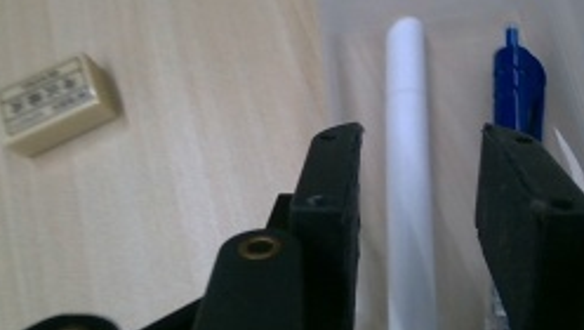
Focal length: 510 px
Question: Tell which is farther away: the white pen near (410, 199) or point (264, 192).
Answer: Point (264, 192)

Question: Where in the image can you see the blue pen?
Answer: (516, 97)

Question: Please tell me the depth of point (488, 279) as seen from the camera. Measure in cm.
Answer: Roughly 14.1 centimetres

